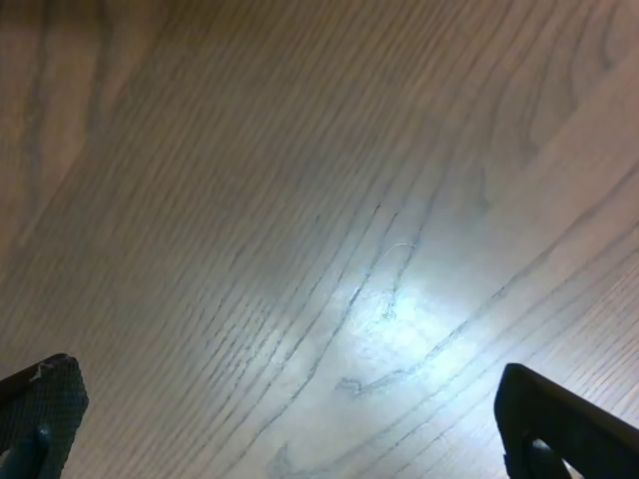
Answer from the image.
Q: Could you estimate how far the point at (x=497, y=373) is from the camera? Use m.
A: 0.264m.
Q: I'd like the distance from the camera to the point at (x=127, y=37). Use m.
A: 0.174m.
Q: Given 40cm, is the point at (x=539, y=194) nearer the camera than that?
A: Yep.
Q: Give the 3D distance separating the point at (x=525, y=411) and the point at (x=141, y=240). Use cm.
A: 17.3cm.
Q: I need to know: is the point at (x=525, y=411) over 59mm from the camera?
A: Yep.
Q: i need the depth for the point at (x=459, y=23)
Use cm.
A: 19.7cm.
